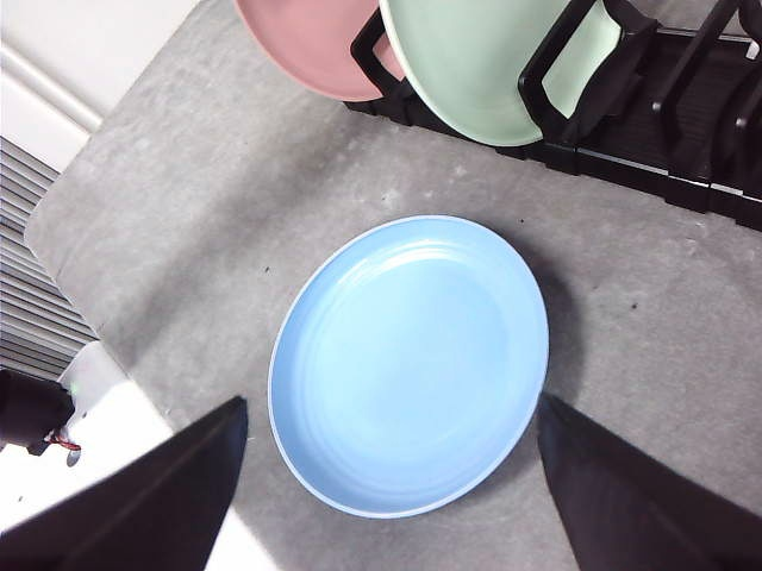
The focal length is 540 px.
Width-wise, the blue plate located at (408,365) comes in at 20 centimetres.
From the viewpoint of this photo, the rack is 28 centimetres away.
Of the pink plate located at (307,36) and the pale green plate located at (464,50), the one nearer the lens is the pale green plate.
